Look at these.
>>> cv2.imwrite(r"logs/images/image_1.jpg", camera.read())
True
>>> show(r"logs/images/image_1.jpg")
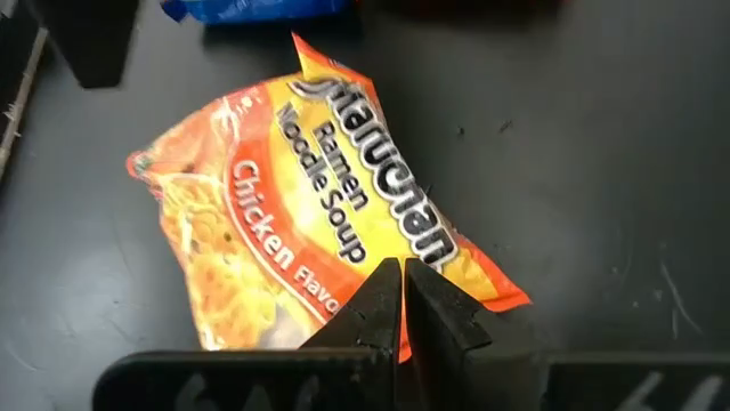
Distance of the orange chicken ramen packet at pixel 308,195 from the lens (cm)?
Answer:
13.0
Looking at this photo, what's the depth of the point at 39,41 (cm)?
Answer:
25.3
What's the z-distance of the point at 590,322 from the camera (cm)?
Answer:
13.2
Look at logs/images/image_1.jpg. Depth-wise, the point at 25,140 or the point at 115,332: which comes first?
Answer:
point at 115,332
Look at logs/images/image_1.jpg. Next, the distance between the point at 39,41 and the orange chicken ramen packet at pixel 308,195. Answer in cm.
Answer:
26.4
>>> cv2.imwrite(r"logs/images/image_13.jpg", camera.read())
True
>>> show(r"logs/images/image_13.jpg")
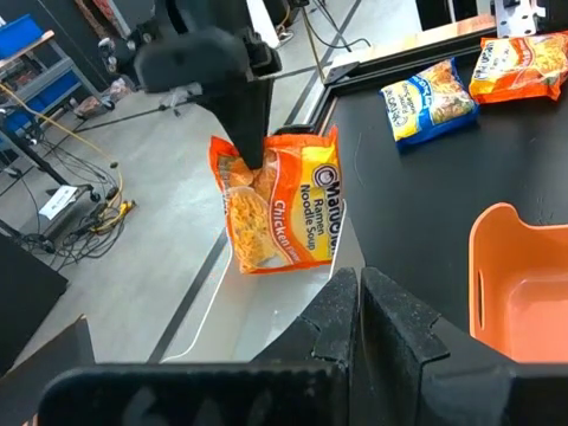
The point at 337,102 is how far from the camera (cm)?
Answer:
67.2
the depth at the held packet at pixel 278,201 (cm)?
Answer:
32.7
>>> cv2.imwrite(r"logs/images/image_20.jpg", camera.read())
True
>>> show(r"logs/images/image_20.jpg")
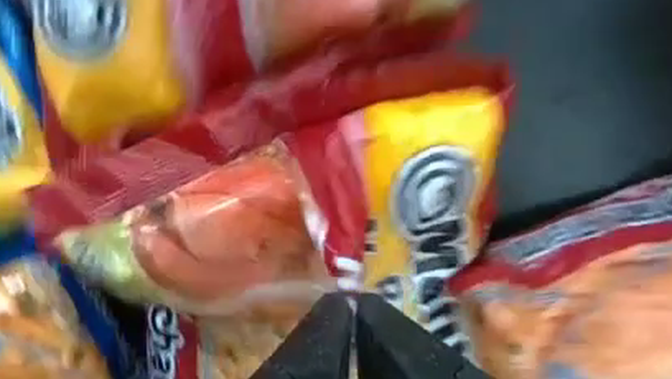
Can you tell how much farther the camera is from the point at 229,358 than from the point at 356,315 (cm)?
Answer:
3.5
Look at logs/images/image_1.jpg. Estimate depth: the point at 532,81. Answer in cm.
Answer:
16.1
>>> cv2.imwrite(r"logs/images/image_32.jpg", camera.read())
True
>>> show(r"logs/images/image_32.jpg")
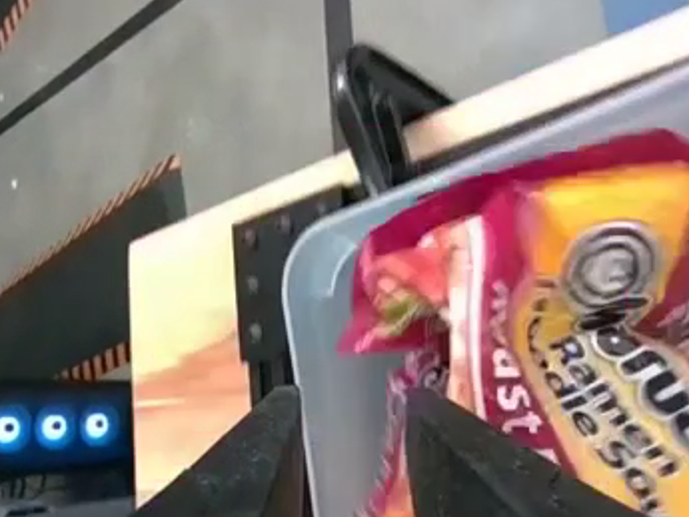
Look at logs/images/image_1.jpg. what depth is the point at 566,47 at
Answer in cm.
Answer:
16.1
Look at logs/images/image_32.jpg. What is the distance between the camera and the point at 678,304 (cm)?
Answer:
15.7
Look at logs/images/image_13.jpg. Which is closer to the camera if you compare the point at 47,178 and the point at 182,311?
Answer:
point at 182,311
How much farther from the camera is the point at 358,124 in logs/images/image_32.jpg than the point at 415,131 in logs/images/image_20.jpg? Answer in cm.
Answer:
10.3
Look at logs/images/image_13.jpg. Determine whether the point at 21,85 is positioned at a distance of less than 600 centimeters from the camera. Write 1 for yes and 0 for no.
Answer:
1
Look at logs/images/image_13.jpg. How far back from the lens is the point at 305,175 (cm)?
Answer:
31.5
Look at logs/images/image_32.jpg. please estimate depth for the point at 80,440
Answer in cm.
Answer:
150.3
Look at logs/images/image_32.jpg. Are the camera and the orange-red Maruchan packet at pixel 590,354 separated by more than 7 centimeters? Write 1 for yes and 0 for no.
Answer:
1
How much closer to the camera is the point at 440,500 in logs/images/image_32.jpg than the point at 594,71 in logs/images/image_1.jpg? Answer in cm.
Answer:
7.0
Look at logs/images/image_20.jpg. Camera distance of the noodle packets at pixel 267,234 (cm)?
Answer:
11.0
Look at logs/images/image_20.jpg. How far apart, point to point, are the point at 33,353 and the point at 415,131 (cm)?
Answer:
11.3
